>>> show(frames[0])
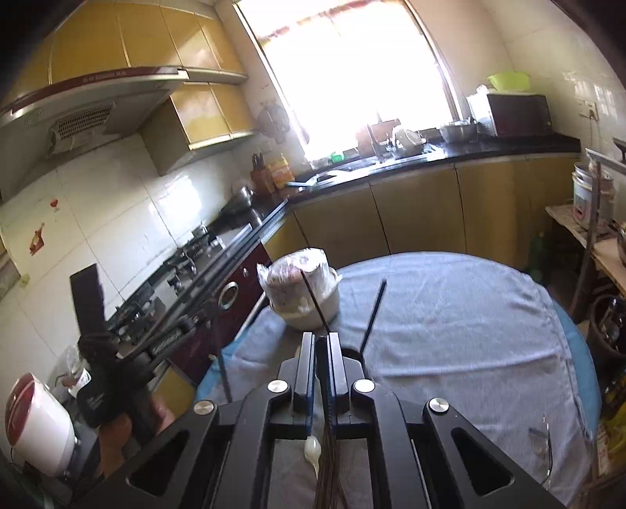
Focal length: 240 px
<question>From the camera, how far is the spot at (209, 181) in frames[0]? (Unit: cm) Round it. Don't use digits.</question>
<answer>One hundred forty-three centimetres</answer>
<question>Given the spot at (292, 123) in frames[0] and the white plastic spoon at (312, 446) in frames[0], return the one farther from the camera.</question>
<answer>The spot at (292, 123) in frames[0]</answer>
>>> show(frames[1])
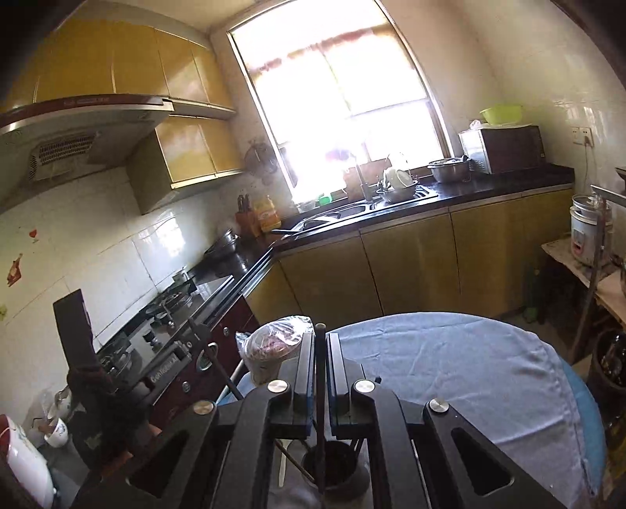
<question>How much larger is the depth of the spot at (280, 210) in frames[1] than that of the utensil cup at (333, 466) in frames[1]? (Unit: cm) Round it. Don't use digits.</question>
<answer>One hundred forty centimetres</answer>
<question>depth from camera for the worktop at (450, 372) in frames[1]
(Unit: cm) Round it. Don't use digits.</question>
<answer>Forty-one centimetres</answer>
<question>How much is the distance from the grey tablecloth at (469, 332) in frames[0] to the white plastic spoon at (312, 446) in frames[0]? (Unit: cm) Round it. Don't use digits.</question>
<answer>Thirty-six centimetres</answer>
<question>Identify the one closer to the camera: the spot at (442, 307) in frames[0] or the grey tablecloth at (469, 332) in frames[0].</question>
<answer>The grey tablecloth at (469, 332) in frames[0]</answer>
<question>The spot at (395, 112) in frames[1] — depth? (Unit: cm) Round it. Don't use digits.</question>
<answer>One hundred twenty-seven centimetres</answer>
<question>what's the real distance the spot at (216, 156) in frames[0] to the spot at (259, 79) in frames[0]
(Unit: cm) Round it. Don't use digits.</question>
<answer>Sixty-seven centimetres</answer>
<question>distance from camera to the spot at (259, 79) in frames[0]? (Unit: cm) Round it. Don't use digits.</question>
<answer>One hundred twenty-seven centimetres</answer>
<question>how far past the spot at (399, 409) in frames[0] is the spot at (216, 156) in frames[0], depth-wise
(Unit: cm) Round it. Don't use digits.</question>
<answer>One hundred forty-two centimetres</answer>
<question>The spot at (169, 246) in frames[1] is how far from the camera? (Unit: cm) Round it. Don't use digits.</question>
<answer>One hundred nineteen centimetres</answer>
